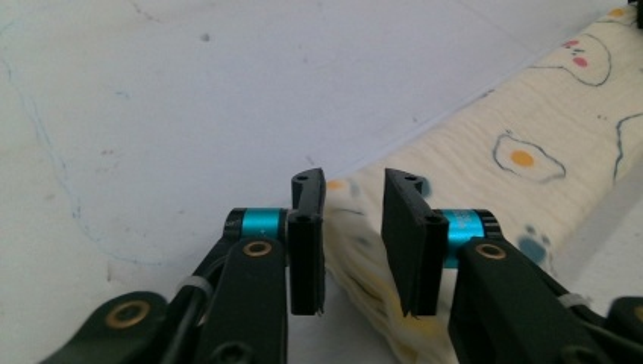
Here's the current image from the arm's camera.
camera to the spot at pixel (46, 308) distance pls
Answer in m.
0.106 meters
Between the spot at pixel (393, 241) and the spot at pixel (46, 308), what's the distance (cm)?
11.3 centimeters
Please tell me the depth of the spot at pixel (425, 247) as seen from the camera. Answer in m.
0.073 meters
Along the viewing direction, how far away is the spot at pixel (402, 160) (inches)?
5.3 inches
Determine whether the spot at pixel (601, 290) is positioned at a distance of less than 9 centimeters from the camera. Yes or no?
No
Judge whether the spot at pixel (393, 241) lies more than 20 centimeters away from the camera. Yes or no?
No
